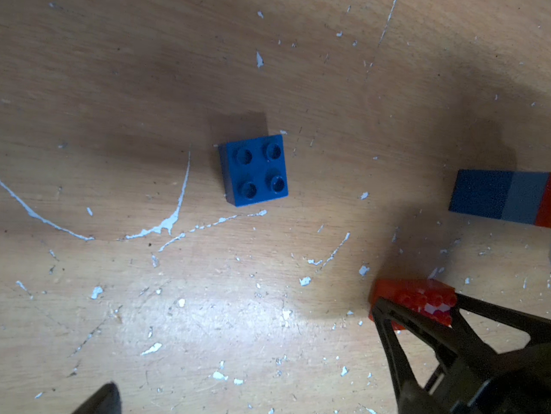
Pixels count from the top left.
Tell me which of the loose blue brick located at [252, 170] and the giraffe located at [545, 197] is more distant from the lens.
The giraffe lies farther out.
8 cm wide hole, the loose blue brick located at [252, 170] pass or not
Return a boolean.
true
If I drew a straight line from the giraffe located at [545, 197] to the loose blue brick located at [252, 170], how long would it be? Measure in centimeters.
That's roughly 18.2 cm.
